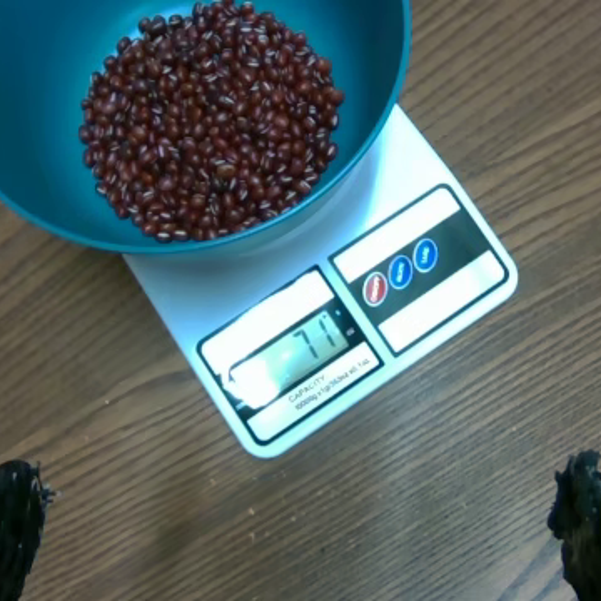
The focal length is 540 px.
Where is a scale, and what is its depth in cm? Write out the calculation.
Position in the image: (308, 318)
Edges: (191, 363), (462, 188)
Apparent size = sqrt((462 - 191)^2 + (363 - 188)^2) = 323 px
Real size: about 15.1 cm
Distance = focal length * real size / apparent size = 540 * 15.1 / 323 = 25.2 cm
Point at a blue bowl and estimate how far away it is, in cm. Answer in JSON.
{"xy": [22, 50], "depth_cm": 22.1}
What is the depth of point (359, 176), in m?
0.258
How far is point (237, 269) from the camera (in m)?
0.253
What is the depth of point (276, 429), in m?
0.244
